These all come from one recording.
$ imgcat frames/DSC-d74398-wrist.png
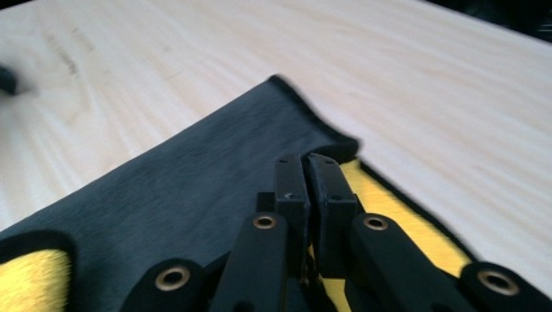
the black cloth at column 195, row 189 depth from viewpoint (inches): 6
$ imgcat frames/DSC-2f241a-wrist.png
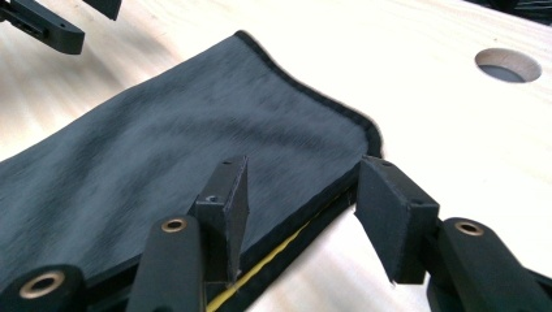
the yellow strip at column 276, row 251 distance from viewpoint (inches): 6
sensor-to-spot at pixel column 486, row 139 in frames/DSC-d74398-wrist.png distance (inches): 7
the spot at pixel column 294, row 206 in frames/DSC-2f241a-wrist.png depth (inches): 7
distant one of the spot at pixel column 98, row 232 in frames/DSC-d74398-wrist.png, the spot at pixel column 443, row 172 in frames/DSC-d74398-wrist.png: spot at pixel column 443, row 172 in frames/DSC-d74398-wrist.png
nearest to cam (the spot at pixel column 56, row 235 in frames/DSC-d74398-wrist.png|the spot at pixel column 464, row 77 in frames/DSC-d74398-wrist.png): spot at pixel column 56, row 235 in frames/DSC-d74398-wrist.png
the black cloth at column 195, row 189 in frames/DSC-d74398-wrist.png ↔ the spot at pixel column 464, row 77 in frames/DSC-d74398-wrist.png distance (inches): 9
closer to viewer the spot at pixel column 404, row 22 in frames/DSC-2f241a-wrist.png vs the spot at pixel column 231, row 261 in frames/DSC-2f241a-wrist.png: spot at pixel column 231, row 261 in frames/DSC-2f241a-wrist.png
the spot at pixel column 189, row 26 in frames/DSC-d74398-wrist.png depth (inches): 12
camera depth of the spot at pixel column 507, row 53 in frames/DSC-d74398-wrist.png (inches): 10
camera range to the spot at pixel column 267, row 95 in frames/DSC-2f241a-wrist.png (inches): 9
